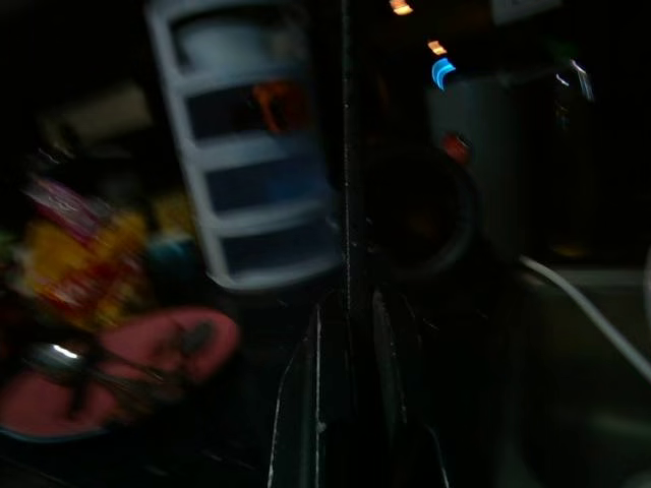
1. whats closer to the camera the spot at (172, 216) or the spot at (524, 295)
the spot at (524, 295)
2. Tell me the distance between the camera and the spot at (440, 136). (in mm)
544 millimeters
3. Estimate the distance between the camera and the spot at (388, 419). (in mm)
68 millimeters
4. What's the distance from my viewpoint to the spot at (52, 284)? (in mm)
564 millimeters
